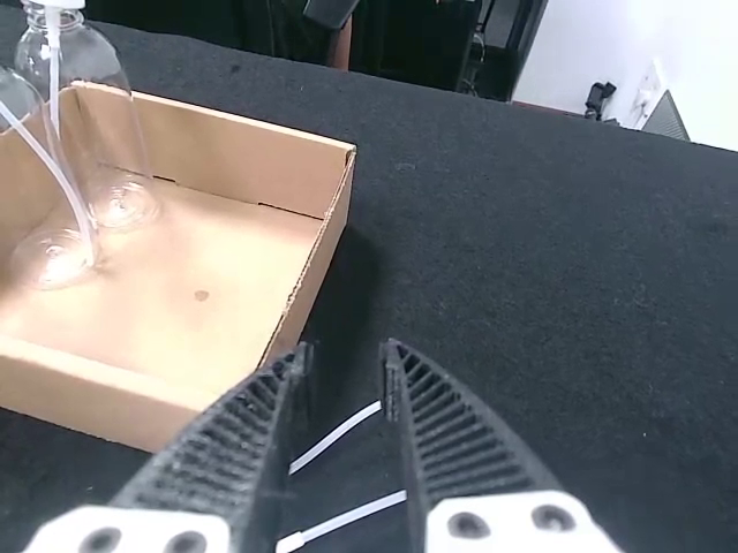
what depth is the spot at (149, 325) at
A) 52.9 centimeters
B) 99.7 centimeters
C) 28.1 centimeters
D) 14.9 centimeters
C
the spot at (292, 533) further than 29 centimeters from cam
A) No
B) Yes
A
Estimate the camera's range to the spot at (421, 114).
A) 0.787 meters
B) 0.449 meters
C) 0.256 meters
B
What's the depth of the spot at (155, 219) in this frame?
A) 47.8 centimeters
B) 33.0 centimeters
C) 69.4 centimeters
B
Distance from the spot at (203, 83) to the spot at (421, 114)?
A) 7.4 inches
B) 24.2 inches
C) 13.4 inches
A
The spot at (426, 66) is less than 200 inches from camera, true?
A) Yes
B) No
A
